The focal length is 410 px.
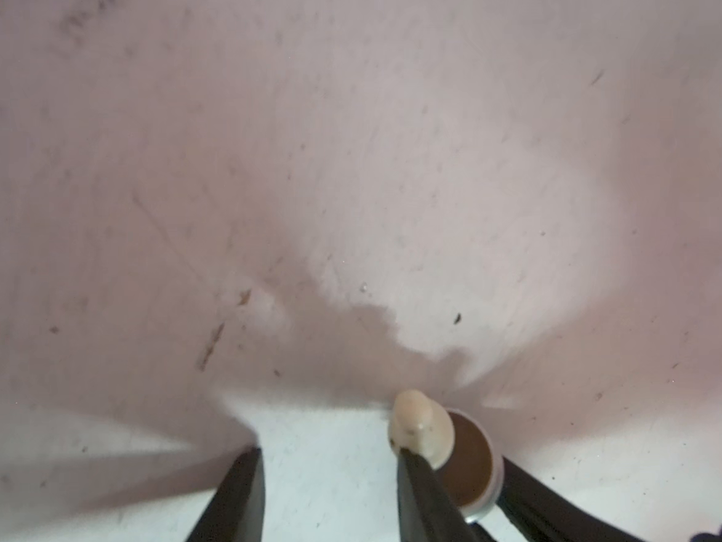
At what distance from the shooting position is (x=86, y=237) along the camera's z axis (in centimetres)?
5.7

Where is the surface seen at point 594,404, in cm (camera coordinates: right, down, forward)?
(9.3, 5.0, 17.9)

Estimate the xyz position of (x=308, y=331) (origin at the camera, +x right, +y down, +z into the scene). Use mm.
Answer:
(-12, 12, 87)

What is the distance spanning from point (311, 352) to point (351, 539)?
0.079 m

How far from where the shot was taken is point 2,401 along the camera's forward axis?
6.2 centimetres

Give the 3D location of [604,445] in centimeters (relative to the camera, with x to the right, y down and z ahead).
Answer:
(11.2, 7.6, 20.9)

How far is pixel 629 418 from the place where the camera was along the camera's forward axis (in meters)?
0.207

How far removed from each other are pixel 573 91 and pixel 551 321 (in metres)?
0.066

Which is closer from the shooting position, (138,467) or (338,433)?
(138,467)

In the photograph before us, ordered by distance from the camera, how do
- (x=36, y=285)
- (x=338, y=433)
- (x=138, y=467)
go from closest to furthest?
(x=36, y=285), (x=138, y=467), (x=338, y=433)

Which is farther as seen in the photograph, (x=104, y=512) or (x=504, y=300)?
(x=504, y=300)

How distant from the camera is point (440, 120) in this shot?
7.6 centimetres

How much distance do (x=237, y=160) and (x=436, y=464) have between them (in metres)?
0.090

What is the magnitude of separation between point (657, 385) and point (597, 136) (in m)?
0.153

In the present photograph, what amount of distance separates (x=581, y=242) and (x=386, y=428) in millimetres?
71

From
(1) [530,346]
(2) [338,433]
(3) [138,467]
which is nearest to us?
(3) [138,467]

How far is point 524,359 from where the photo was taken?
0.134m

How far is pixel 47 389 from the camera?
6.5 centimetres

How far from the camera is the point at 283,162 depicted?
0.216 ft

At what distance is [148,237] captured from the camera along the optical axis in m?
0.061

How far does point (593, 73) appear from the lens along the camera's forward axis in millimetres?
90

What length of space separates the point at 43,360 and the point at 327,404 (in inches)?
2.34

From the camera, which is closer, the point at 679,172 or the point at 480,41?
the point at 480,41
